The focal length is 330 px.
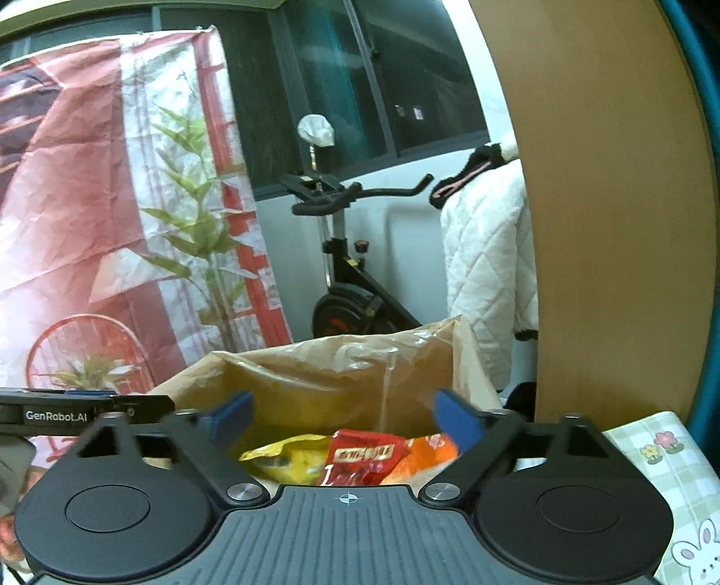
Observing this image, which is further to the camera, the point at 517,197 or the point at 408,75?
the point at 408,75

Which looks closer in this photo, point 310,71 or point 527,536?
point 527,536

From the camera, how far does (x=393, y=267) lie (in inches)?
59.47

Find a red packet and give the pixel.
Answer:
(365, 457)

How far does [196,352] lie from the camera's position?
1.027 meters

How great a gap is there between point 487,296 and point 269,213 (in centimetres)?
117.1

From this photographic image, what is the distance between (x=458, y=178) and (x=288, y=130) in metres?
1.276

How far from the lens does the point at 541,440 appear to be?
0.076 meters

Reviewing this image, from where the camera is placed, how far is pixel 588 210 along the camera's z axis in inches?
15.31

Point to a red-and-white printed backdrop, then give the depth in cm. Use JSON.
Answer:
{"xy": [90, 225], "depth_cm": 74.9}

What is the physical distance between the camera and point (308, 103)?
5.454 ft

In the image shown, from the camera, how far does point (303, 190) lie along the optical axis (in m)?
1.223

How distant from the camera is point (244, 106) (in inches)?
60.72

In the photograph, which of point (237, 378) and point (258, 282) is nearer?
point (237, 378)

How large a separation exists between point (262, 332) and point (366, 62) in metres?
1.426

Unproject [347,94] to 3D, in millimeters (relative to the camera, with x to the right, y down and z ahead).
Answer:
(-13, -1195, 1533)

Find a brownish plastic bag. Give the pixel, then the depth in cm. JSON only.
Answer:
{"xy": [342, 360], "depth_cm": 36.7}

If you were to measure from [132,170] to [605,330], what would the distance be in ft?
4.110

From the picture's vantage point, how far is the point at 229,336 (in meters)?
1.109

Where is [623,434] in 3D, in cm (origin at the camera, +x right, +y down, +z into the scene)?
(41.8, 18.1, 36.3)

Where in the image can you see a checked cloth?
(666, 468)
